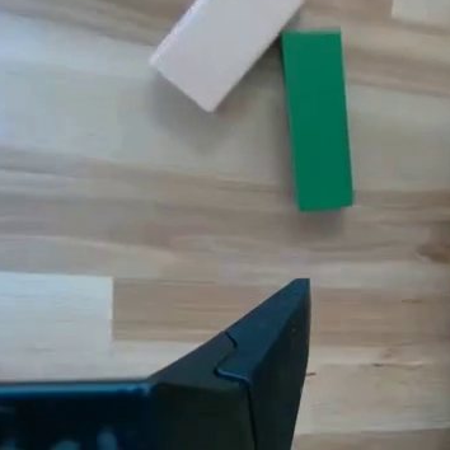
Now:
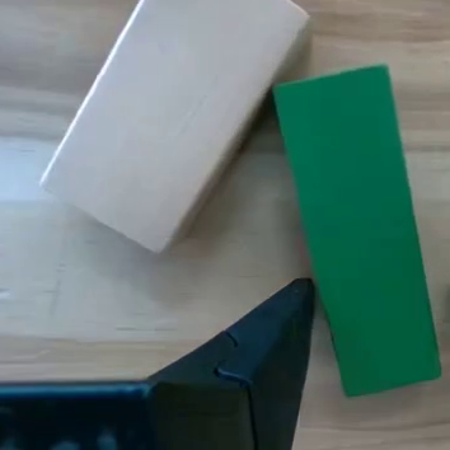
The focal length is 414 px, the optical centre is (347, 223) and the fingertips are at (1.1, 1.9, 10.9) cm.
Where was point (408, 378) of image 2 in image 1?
[335, 204]
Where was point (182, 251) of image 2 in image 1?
[214, 117]
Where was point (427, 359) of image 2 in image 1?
[346, 194]
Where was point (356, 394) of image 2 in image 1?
[306, 209]
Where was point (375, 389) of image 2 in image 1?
[317, 208]
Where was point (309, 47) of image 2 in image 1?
[300, 15]
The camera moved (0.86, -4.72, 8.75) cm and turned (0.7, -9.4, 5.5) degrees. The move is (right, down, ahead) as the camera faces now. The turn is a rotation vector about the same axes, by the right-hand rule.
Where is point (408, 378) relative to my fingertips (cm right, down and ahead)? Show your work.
Same point in image 1: (335, 204)
Lens distortion: small
Corrected for the turn = (335, 204) rotated by (-0.7, 9.4, -5.5) degrees = (402, 207)
Shift in y = 207 - 378 = -171 px
Pixels from centre = 207 - 223 = -16 px
Depth = (focal length * move down - pixels from centre * move ahead) / shift = (414 * (-4.72) - (-16) * 8.75) / (-171) = (-1954.08 - (-140)) / (-171) = -1814.08 / (-171) = 10.6 cm
Right of the camera = (x - centre x) * depth / focal length = (408 - 347) * 10.6 / 414 = 1.6 cm
Down from the camera = (y - centre y) * depth / focal length = (378 - 223) * 10.6 / 414 = 4.0 cm
From the fingertips = (right, down, depth) - fingertips = (1.6, 4.0, 10.6) - (1.1, 1.9, 10.9) = (0.5, 2.1, -0.3) cm
Would the fingertips close on that exact spot? no
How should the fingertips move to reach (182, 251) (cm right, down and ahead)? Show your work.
Same point in image 1: (214, 117)
Lens distortion: small
Corrected for the turn = (214, 117) rotated by (-0.7, 9.4, -5.5) degrees = (277, 136)
Shift in y = 136 - 251 = -115 px
Pixels from centre = 136 - 223 = -87 px
Depth = (focal length * move down - pixels from centre * move ahead) / shift = (414 * (-4.72) - (-87) * 8.75) / (-115) = (-1954.08 - (-761.25)) / (-115) = -1192.83 / (-115) = 10.4 cm
Right of the camera = (x - centre x) * depth / focal length = (182 - 347) * 10.4 / 414 = -4.1 cm
Down from the camera = (y - centre y) * depth / focal length = (251 - 223) * 10.4 / 414 = 0.7 cm
From the fingertips = (right, down, depth) - fingertips = (-4.1, 0.7, 10.4) - (1.1, 1.9, 10.9) = (-5.2, -1.2, -0.5) cm
Would the fingertips close on that exact spot? no
